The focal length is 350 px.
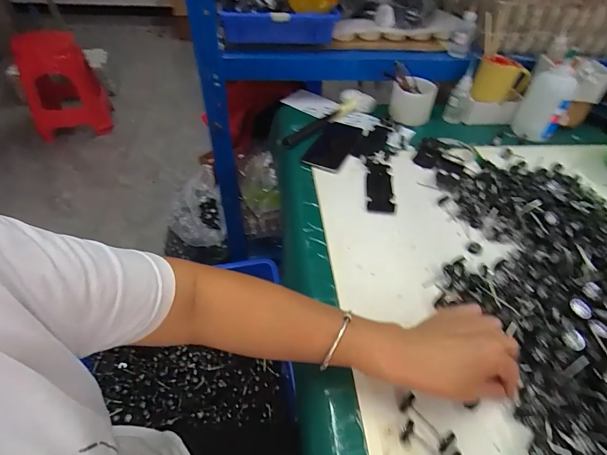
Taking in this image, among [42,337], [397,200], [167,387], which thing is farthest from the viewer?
[167,387]

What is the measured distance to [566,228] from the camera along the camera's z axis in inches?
18.96

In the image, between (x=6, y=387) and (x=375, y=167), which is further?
(x=375, y=167)

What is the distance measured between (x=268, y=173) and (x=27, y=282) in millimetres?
747

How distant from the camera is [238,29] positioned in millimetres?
705

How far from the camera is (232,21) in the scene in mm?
699

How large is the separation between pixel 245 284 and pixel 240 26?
0.585 metres

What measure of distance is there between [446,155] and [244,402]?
0.809m

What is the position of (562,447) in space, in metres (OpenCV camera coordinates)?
(0.236, 0.200, 0.315)

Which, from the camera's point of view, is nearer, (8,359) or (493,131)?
(8,359)

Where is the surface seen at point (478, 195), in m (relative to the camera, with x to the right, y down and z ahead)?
(0.294, -0.055, 0.573)

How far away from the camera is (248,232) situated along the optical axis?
3.699ft

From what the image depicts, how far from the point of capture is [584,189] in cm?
59.7

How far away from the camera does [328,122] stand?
72.6cm

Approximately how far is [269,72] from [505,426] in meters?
0.731

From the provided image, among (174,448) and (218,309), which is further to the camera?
(174,448)

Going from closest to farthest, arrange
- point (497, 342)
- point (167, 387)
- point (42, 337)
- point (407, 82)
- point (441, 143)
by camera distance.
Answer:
point (42, 337) < point (497, 342) < point (441, 143) < point (407, 82) < point (167, 387)

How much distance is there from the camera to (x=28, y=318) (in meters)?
0.213

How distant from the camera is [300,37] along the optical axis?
72.6 cm

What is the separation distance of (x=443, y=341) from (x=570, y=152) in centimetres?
61.2

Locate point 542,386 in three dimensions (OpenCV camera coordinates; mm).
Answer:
(246, 163, 354)

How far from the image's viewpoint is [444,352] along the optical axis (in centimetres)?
31.1

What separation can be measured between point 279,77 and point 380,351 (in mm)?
644
